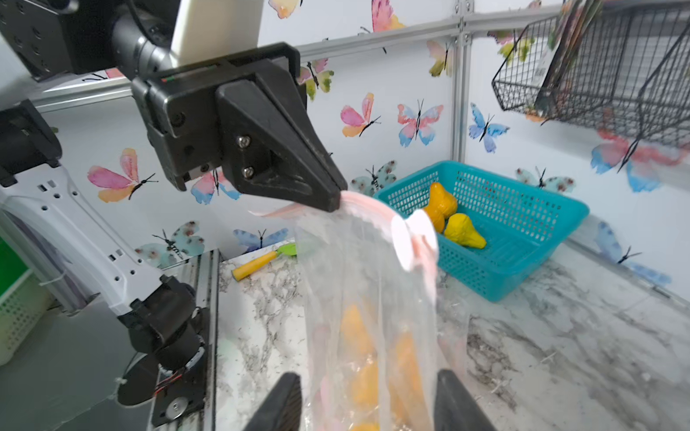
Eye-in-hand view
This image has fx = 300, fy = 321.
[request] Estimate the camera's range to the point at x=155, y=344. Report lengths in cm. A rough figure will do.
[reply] 44 centimeters
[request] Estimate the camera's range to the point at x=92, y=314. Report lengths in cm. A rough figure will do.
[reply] 65 centimeters
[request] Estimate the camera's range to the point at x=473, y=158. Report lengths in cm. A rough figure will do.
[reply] 85 centimeters
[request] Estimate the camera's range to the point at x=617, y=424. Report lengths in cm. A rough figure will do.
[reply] 33 centimeters
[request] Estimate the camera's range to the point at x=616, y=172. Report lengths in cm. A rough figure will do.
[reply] 51 centimeters
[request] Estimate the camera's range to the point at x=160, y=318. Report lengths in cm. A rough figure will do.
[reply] 42 centimeters
